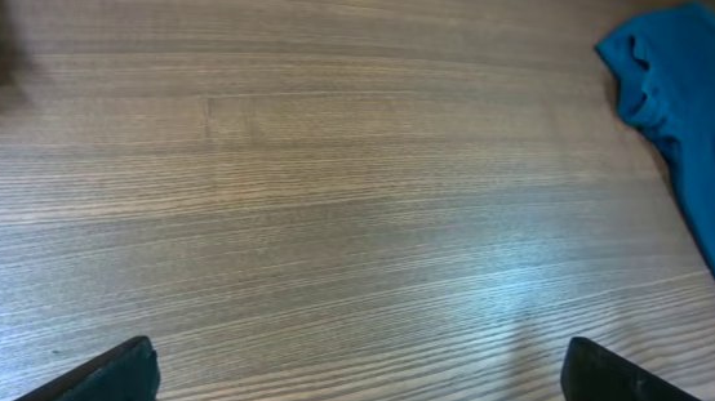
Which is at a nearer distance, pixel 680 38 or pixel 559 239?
pixel 559 239

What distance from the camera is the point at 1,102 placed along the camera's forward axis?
0.971 feet

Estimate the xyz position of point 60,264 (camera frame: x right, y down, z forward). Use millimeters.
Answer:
(-191, 42, 269)

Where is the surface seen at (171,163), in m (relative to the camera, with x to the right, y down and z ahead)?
(-0.141, -0.028, 0.318)

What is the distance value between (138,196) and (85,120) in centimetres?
7.1

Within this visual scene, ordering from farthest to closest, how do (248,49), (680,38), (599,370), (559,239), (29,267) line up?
1. (680,38)
2. (559,239)
3. (248,49)
4. (29,267)
5. (599,370)

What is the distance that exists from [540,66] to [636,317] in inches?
11.87

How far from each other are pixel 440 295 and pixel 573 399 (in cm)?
26.2

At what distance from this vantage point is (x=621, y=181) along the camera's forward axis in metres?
0.475

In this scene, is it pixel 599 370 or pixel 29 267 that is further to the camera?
pixel 29 267

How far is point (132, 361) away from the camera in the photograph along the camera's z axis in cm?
8.5

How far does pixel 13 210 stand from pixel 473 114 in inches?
15.54

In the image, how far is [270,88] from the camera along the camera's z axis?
371mm

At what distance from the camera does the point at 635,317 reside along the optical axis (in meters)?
0.406

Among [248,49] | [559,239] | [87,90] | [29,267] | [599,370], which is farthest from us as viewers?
[559,239]

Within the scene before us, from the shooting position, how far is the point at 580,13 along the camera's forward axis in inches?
22.71

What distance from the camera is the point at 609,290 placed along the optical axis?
16.06 inches

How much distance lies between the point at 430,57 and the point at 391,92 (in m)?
0.074

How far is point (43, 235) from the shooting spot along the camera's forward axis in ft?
0.895

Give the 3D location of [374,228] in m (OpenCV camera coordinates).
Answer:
(0.015, 0.024, 0.351)

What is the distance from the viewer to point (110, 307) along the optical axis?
26.9cm

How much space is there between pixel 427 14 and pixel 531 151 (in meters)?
0.191

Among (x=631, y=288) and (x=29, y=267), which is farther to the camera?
(x=631, y=288)
